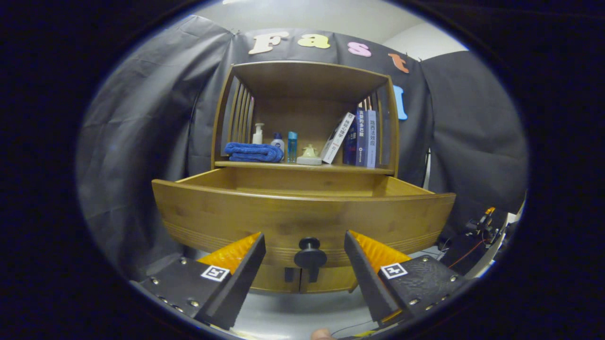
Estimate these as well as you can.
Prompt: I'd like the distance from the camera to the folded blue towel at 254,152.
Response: approximately 43.3 cm

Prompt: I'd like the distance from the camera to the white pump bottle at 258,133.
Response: approximately 64.5 cm

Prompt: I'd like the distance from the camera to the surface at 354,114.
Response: approximately 57.7 cm

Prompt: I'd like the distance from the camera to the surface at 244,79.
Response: approximately 45.0 cm

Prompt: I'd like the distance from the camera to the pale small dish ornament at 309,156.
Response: approximately 44.8 cm

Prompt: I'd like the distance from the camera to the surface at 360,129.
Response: approximately 55.6 cm

